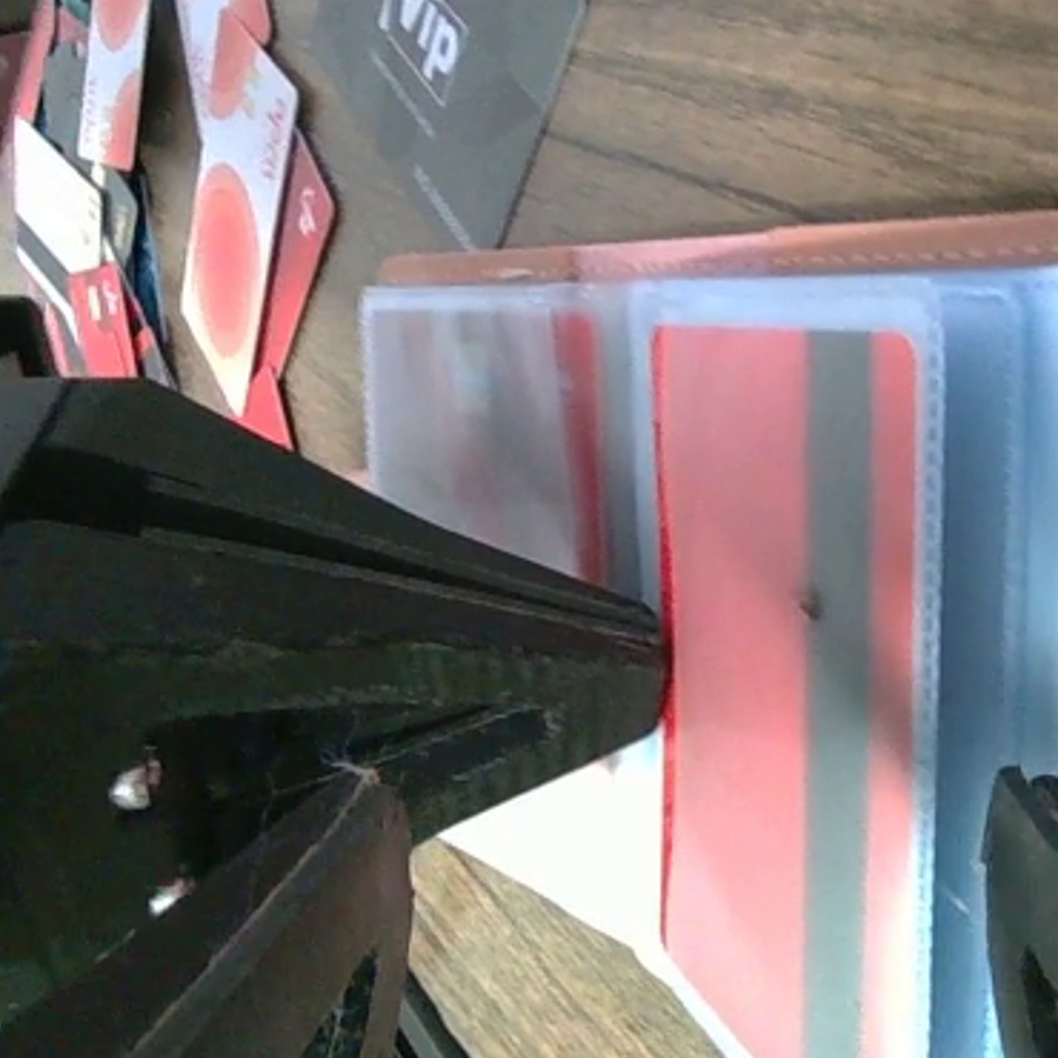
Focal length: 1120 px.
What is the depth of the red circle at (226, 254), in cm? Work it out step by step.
Physical span ≈ 4.8 cm
Edges: (219, 164), (234, 355)
Span in the image = √((234 − 219)² + (355 − 164)²) = 192 px
Depth = focal length × physical span / span in the image = 1120 × 4.8 / 192 = 28.0 cm
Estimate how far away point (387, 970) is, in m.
0.095
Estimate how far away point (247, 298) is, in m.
0.270
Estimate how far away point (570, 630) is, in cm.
13.9
